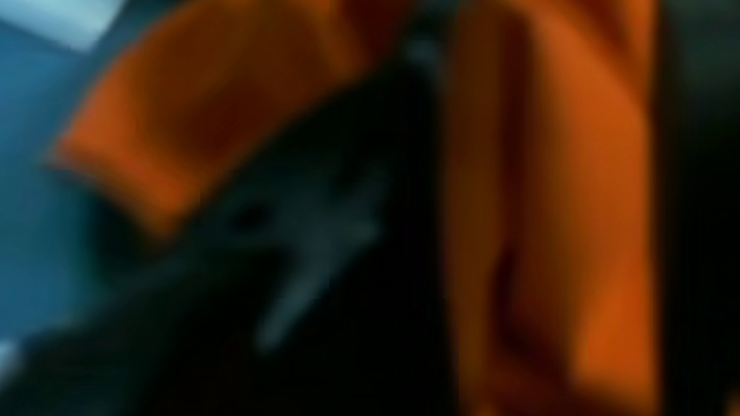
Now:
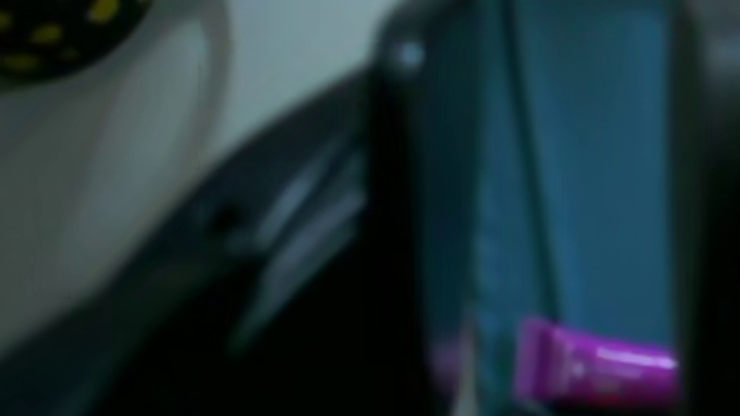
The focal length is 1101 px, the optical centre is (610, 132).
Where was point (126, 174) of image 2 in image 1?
out of view
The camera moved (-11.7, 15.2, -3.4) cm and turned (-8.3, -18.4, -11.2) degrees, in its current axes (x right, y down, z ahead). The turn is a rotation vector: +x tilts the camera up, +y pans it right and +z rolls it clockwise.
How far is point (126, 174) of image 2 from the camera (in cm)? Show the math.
Same point in image 1: out of view, so can't triangulate
Depth: about 35.3 cm
